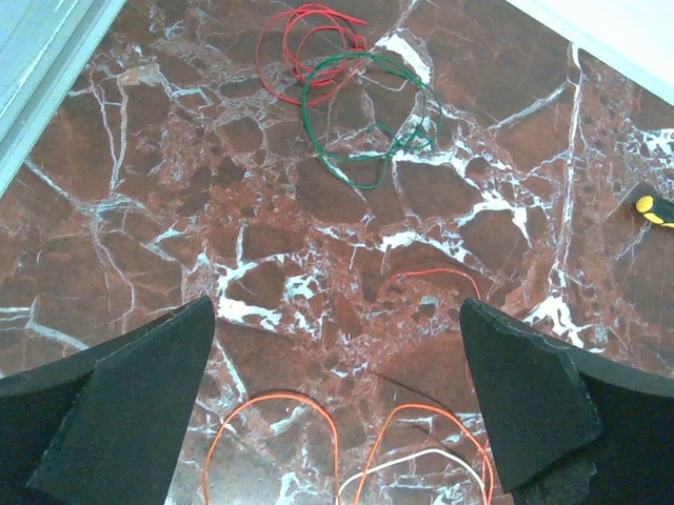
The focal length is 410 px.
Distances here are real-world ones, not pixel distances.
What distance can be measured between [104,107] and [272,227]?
0.164 meters

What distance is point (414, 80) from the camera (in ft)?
1.300

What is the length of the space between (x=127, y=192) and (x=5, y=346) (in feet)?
0.459

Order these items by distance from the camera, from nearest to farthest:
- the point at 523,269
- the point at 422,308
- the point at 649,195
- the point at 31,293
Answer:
the point at 31,293 → the point at 422,308 → the point at 523,269 → the point at 649,195

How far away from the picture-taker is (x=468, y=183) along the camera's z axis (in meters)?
0.396

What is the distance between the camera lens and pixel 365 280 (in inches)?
14.19

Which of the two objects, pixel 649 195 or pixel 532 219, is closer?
pixel 532 219

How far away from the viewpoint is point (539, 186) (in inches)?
16.35

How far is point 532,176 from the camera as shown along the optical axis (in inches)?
16.33

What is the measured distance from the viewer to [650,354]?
42.2 cm

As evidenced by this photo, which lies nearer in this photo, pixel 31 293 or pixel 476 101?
pixel 31 293

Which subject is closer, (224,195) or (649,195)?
(224,195)

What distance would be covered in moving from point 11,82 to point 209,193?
17.0cm

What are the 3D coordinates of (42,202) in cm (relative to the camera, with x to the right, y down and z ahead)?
(-22.4, -3.9, 30.9)

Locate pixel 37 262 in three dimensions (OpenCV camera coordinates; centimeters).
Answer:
(-22.4, 0.6, 30.3)

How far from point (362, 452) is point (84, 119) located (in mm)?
351

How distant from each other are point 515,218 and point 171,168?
320 mm

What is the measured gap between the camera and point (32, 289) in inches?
11.82

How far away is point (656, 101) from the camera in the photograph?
1.532 ft

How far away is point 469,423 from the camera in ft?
1.203

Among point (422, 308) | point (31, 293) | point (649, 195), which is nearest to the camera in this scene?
point (31, 293)

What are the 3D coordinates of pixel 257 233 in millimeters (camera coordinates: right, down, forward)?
(-67, -17, 344)

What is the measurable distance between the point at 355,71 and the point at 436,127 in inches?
3.69
